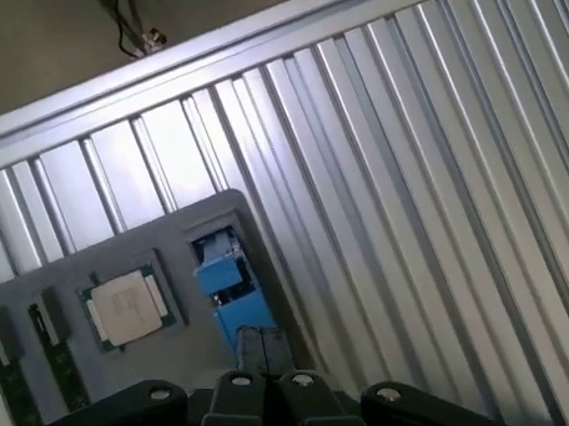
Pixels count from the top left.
If objects are stored in an array ordered by image column, with index 0 at the left, which gets the last index: the disk or the small square silver chip at (125, 307)?
1. the disk 2. the small square silver chip
1
In which direction, leftward or rightward from the camera, would a sideways sweep of the small square silver chip at (125, 307) bring it into contact with the disk?
1. rightward 2. leftward
1
With one ping from a sonar on the camera, would it pick up the echo off the disk after the one off the small square silver chip at (125, 307)?
1. no 2. yes
1
